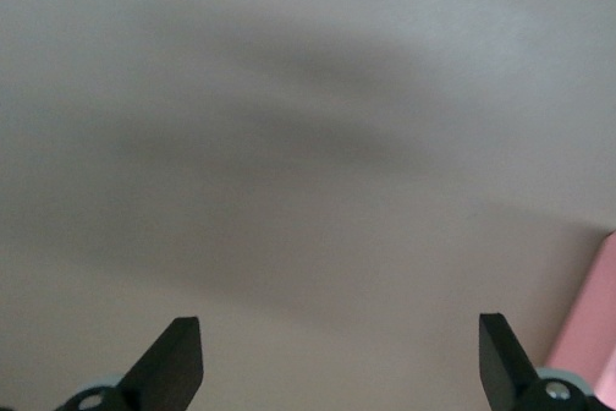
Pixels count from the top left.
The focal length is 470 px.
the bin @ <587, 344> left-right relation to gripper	right
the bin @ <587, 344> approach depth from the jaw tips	10.0 inches
